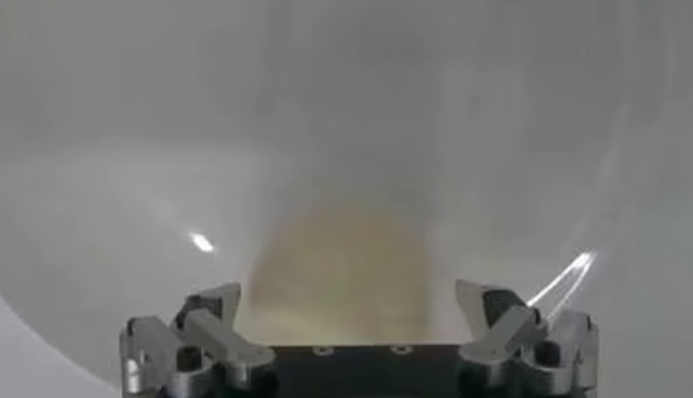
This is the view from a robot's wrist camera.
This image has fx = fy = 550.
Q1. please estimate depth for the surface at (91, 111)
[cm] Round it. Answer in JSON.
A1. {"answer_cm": 23}

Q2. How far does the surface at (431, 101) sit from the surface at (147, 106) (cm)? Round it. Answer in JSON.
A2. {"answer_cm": 13}

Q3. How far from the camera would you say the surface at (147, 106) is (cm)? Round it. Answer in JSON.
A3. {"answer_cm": 24}

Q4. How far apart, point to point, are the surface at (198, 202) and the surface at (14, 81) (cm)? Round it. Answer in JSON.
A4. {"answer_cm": 9}

